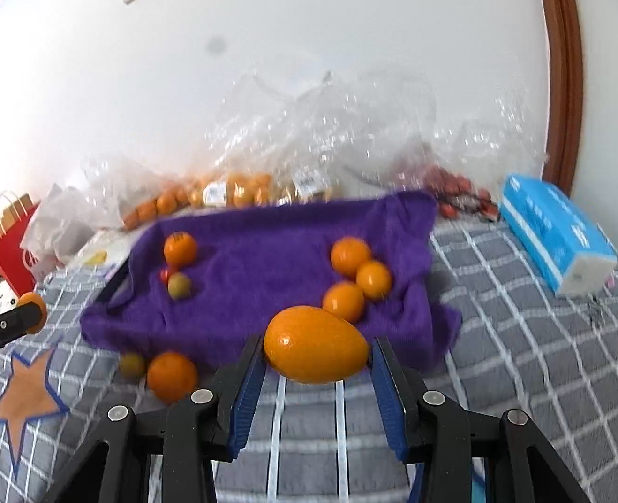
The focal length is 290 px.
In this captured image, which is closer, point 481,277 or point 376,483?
point 376,483

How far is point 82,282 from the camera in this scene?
34.6 centimetres

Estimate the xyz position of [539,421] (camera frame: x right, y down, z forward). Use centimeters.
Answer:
(15.2, 11.0, 11.9)

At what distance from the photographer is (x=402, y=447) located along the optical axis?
0.192 ft

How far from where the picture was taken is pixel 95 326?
0.716ft

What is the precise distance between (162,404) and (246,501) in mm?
104

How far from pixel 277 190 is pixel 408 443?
0.40 m

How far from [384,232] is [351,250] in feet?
0.18

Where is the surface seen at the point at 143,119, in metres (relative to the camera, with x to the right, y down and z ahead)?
(-0.343, -0.276, 0.483)

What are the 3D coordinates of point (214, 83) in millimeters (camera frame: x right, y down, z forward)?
(-171, -305, 441)

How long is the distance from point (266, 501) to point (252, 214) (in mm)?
314

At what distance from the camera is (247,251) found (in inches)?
13.32

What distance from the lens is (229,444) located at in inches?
2.32

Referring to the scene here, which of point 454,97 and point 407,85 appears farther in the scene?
point 454,97

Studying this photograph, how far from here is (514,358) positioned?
0.530ft

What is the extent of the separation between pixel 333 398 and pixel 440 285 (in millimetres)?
143

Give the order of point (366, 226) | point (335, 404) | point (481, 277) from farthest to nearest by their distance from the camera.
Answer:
1. point (366, 226)
2. point (481, 277)
3. point (335, 404)

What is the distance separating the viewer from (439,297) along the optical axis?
0.23 m

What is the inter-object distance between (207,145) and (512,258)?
18.71 inches

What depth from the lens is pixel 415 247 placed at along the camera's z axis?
23.8 cm

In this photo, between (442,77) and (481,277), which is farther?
(442,77)

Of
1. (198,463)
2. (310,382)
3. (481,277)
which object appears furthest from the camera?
(481,277)

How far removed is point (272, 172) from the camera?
1.492 ft
